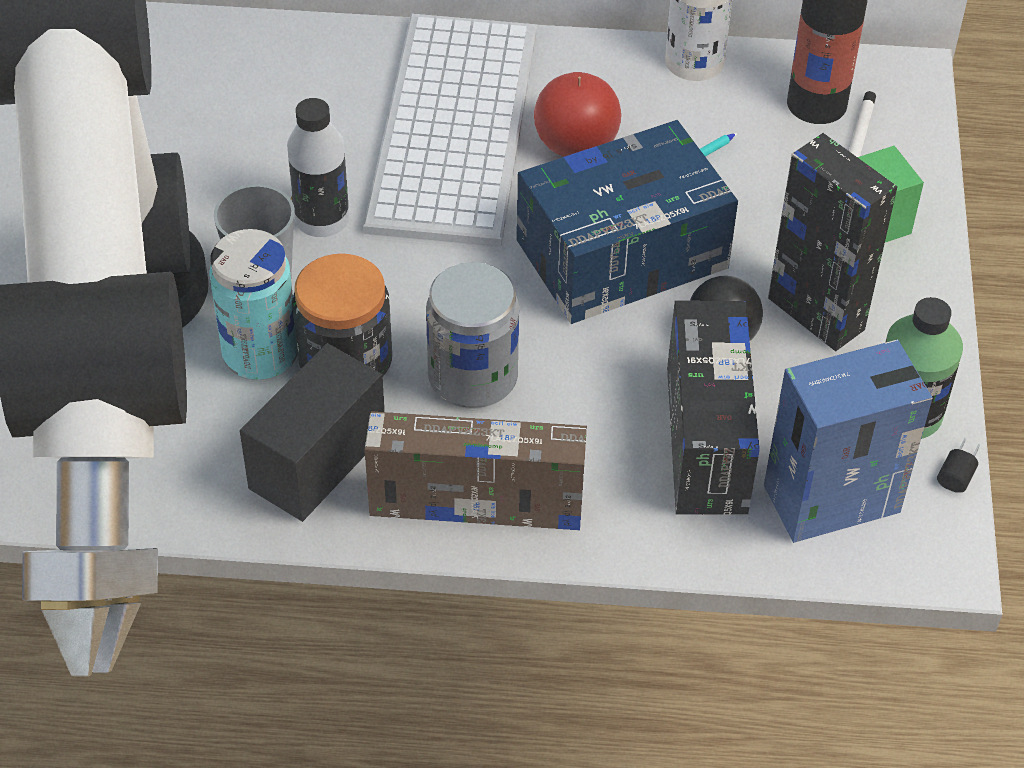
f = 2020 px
Q1. What's the distance from my viewpoint to the jar at (343, 310)?
(a) 14.43 m
(b) 1.70 m
(c) 7.08 m
(d) 3.47 m
A1. (b)

Q2. How far from the camera would you say the box at (475, 470) is?
(a) 16.13 m
(b) 3.50 m
(c) 1.63 m
(d) 7.51 m
A2. (c)

Q3. Find the distance between the point at (375, 284) and the camera.
(a) 2.47 m
(b) 1.72 m
A3. (b)

Q4. The point at (721, 464) — depth?
(a) 1.12 m
(b) 1.64 m
A4. (b)

Q5. From the camera, how far is the point at (899, 590)?
(a) 0.82 m
(b) 6.74 m
(c) 3.34 m
(d) 1.65 m
A5. (d)

Q6. How distant is the point at (739, 512) from the box at (475, 470)?
(a) 0.09 m
(b) 0.23 m
(c) 0.14 m
(d) 0.38 m
A6. (b)

